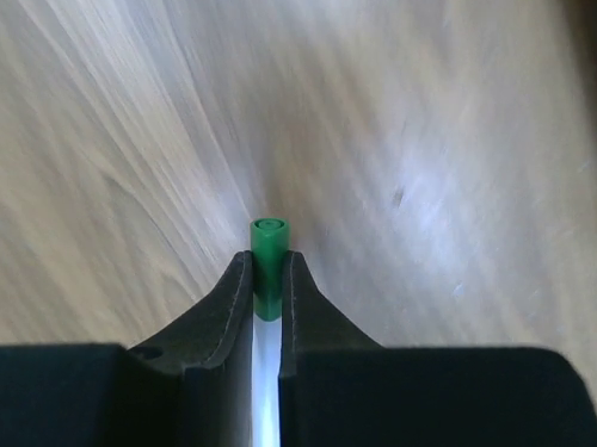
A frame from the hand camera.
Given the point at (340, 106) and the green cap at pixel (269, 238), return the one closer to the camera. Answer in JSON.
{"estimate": "green cap at pixel (269, 238)"}
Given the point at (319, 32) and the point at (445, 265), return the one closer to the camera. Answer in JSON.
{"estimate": "point at (319, 32)"}
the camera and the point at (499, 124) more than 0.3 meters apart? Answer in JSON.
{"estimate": false}
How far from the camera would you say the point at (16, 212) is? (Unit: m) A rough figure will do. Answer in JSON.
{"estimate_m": 0.18}
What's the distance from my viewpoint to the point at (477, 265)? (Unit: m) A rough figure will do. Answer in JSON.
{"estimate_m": 0.19}
